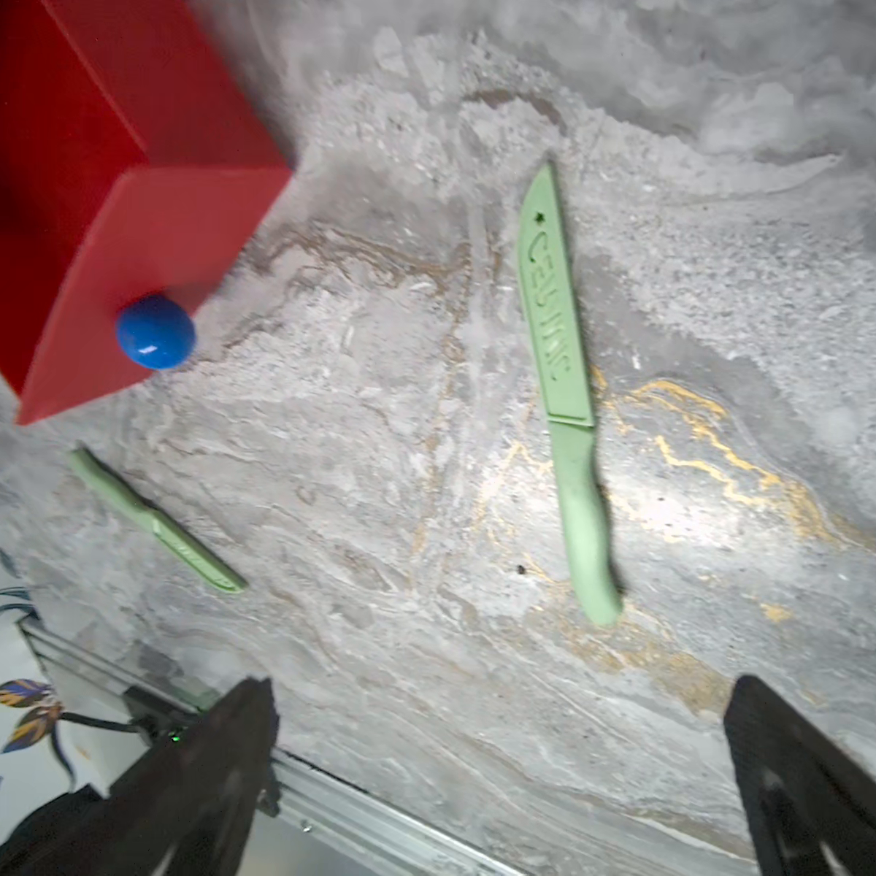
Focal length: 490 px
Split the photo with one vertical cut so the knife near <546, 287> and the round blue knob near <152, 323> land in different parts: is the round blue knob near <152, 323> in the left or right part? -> Left
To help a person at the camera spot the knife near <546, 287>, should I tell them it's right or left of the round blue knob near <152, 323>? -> Right
